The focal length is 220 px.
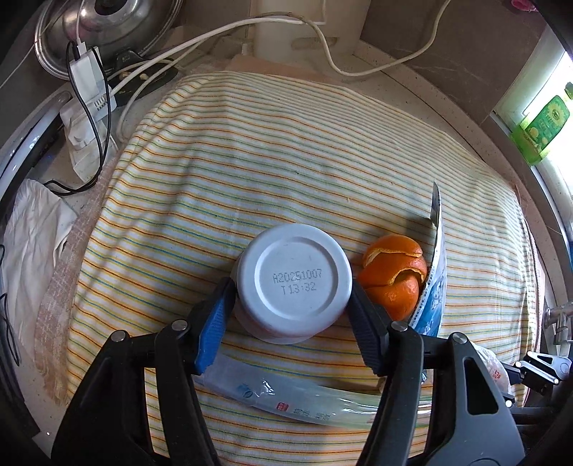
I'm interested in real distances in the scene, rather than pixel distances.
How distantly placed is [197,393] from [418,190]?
25.8 centimetres

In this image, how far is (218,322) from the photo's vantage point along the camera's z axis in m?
0.085

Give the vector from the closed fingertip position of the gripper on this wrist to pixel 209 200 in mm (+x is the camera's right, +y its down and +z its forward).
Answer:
(-58, -55, 26)

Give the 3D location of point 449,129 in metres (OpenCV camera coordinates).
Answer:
(0.338, -0.205, 0.330)

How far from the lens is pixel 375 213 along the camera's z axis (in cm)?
17.5

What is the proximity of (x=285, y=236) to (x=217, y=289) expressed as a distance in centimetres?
4.3

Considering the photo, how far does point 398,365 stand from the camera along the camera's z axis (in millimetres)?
54

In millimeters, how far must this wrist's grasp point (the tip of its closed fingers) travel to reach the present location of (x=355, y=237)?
67

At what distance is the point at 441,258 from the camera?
0.122 m

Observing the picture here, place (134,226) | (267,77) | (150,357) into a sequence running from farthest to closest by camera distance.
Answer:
(267,77) > (134,226) > (150,357)

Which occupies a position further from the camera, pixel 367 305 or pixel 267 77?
pixel 267 77

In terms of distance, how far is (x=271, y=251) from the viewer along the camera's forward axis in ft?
0.346

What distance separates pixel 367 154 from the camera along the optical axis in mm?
204

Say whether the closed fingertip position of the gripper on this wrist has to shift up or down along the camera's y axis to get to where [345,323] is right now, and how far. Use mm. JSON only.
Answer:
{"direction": "down", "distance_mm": 30}

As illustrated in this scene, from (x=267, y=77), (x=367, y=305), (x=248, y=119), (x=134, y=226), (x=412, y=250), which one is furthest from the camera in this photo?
(x=267, y=77)

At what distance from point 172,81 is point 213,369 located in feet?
1.189

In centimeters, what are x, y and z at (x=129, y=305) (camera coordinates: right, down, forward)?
(-10.6, 5.2, 11.3)

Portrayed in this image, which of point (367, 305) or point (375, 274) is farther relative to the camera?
point (375, 274)

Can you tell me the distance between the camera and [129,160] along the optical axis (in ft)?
0.536

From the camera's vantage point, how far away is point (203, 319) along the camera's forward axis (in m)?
0.078

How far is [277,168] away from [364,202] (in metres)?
0.079

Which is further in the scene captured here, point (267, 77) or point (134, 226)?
point (267, 77)

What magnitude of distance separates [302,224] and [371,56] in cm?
48.4

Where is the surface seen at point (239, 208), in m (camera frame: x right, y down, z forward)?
(-0.035, -0.015, 0.158)

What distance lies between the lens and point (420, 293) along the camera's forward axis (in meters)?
0.111

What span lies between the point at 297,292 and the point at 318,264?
18mm

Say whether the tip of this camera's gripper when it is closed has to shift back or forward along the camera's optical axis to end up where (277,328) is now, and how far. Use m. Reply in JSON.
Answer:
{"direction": "back", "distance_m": 0.039}
